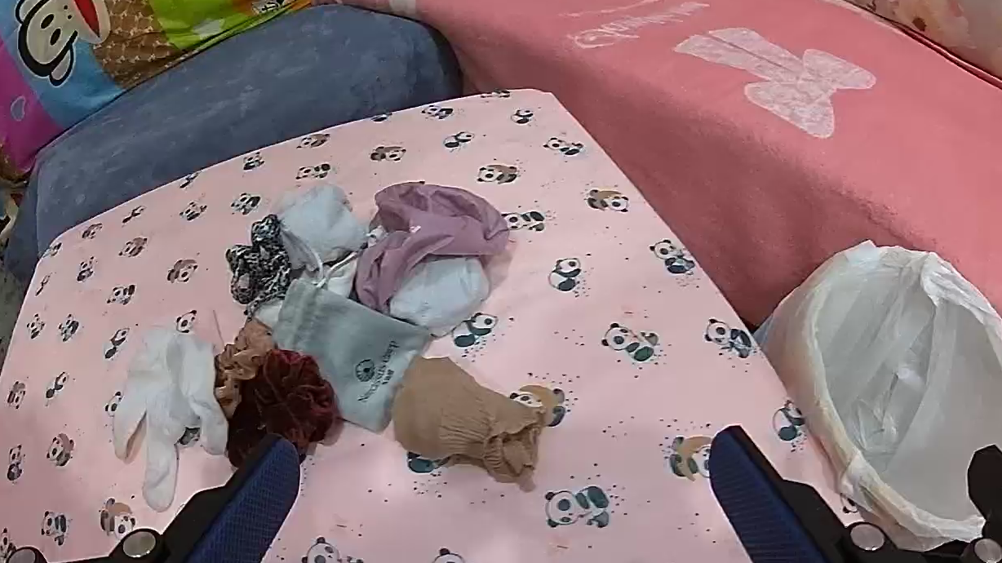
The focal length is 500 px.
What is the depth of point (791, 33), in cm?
57.6
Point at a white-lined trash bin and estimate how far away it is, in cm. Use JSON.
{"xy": [902, 376], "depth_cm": 37.7}
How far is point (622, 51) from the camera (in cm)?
51.1
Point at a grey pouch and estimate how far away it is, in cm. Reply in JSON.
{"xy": [356, 352], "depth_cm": 30.1}
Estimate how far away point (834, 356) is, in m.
0.420
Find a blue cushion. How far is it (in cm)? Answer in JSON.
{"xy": [233, 107], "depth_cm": 60.1}
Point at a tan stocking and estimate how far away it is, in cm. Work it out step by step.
Pixel: (470, 427)
Opposite edges: (395, 396), (538, 438)
Size in the image = √((538 - 395)² + (438 - 396)²) = 149 px
Physical size ≈ 8.0 cm
Depth = focal length × physical size / size in the image = 500 × 8.0 / 149 = 26.8 cm
